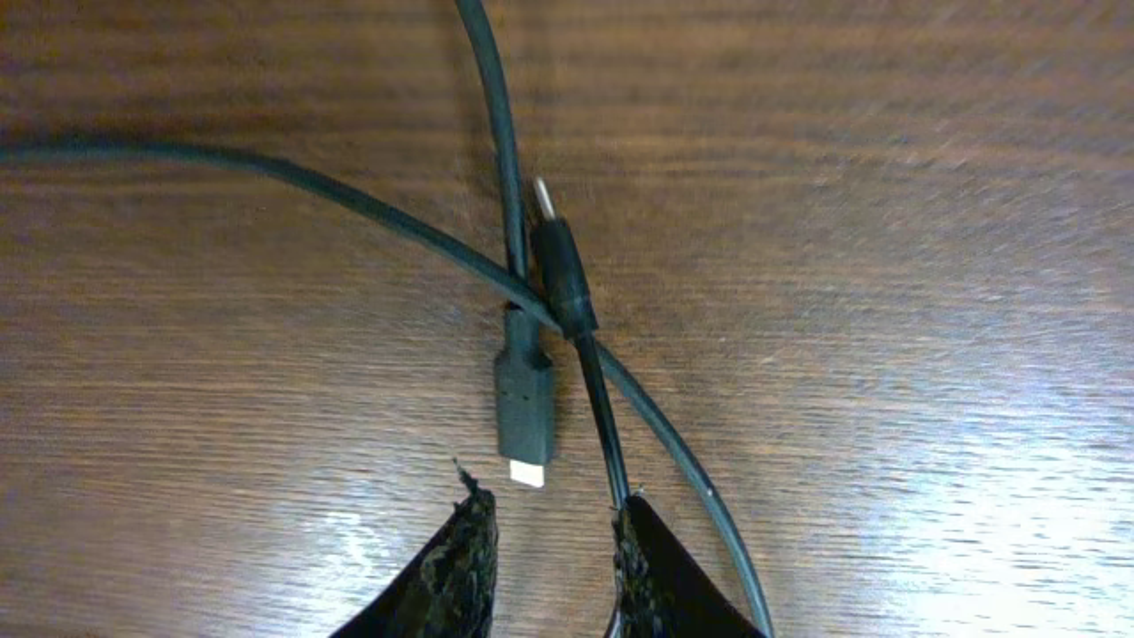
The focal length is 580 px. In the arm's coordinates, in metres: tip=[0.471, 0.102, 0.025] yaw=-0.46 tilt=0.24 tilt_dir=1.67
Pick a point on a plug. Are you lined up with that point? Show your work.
Plug: pixel (525, 378)
Going straight down, the gripper lands at: (583, 435)
Gap right in the picture ≈ -0.012 m
Gap up in the picture ≈ 0.014 m
Picture right, in the arm's axes = (cos(yaw), sin(yaw)) = (cos(-0.46), sin(-0.46)) = (0.896, -0.444)
Picture up, in the arm's axes = (-sin(yaw), cos(yaw)) = (0.444, 0.896)
Move = gap right · picture right + gap up · picture up = -0.012 · (0.896, -0.444) + 0.014 · (0.444, 0.896) = (-0.005, 0.018) m
New position = tip + move = (0.471, 0.102) + (-0.005, 0.018) = (0.466, 0.120) m
Distance to move = √((-0.005)² + 0.018²) = 0.019 m
Lined up (within 0.02 m)? 0.019 < 0.02, so yes
